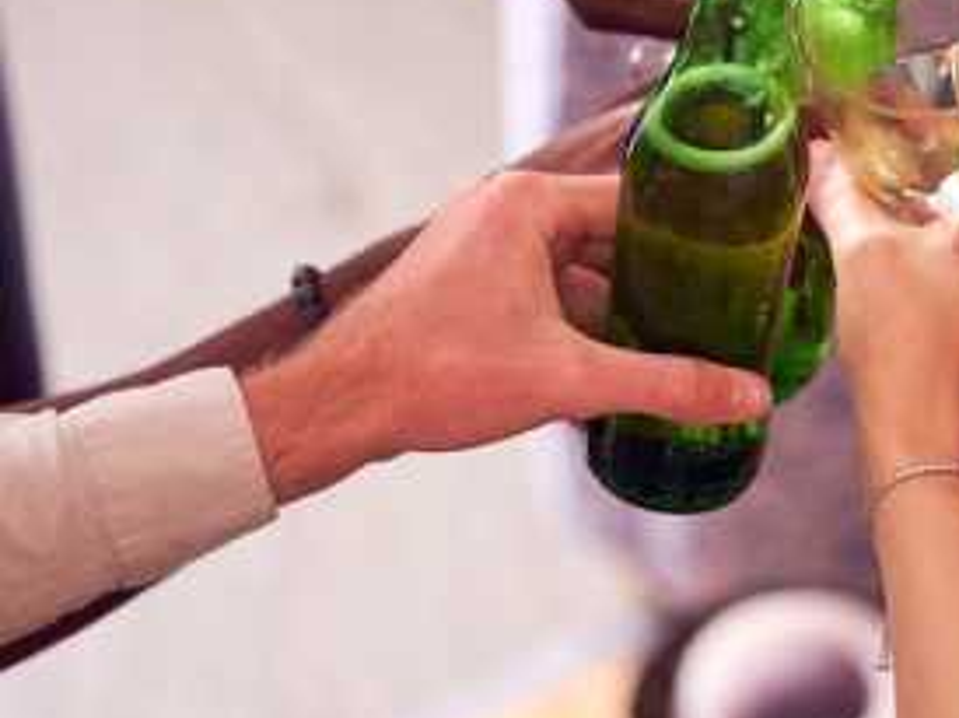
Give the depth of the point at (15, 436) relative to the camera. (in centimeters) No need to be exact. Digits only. 138
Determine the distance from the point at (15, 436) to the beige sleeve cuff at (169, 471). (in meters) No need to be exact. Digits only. 0.06
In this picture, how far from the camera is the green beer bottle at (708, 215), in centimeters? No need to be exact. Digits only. 142
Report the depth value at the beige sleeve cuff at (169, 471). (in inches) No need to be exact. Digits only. 55
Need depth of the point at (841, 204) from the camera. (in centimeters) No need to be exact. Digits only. 148
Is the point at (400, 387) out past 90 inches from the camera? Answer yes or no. no
